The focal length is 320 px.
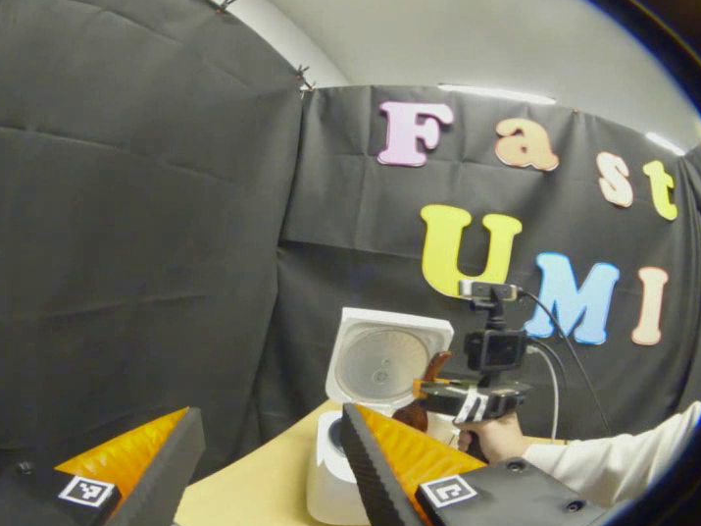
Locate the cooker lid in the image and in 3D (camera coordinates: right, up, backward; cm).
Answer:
[394, 360], at (11.0, -24.9, -68.7)

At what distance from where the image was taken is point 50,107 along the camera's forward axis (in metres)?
0.33

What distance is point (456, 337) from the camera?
1056mm

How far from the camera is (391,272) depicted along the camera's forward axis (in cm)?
114.5

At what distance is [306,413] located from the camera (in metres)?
1.15

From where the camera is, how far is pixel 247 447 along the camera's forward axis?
3.666ft

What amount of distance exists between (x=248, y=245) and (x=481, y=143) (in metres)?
1.03

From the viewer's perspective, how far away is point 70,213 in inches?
17.58

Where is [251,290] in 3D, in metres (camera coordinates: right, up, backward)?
(-0.362, -0.117, -1.105)

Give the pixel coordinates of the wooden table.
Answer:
(252, 517)

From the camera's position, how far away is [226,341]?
3.273 ft

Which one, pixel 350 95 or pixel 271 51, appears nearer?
pixel 271 51

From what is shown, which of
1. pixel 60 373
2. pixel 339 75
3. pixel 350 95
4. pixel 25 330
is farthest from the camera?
pixel 339 75

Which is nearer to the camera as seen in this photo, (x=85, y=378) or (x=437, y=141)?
(x=85, y=378)

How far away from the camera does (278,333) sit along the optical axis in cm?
121.2

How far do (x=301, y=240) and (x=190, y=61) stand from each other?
86.7cm

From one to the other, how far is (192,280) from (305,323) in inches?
19.95

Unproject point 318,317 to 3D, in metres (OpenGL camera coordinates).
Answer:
(-0.121, -0.238, -1.189)

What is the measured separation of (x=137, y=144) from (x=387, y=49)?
289.9 cm
